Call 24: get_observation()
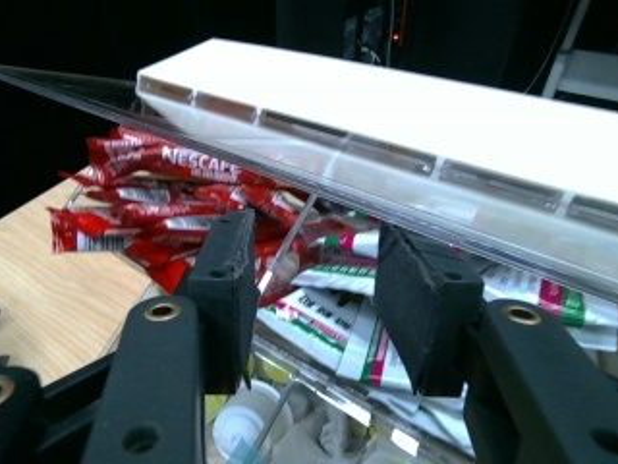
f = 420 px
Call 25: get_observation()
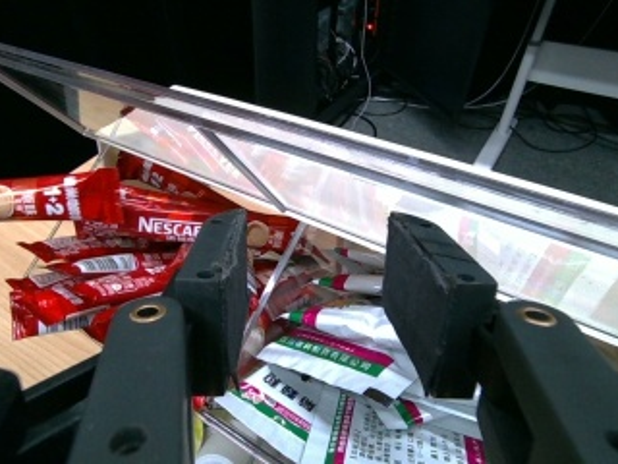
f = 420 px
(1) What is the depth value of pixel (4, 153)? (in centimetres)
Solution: I'd say 100.1 centimetres.
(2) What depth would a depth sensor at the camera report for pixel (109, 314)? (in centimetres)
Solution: Its depth is about 18.6 centimetres.
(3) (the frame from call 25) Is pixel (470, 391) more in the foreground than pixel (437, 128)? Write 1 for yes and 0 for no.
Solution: 1
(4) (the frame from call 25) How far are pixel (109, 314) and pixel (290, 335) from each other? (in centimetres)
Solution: It comes to 8.4 centimetres.
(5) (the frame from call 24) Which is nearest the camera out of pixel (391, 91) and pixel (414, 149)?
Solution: Pixel (414, 149), it seems.
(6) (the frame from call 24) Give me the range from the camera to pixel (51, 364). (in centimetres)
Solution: The depth is 38.0 centimetres.
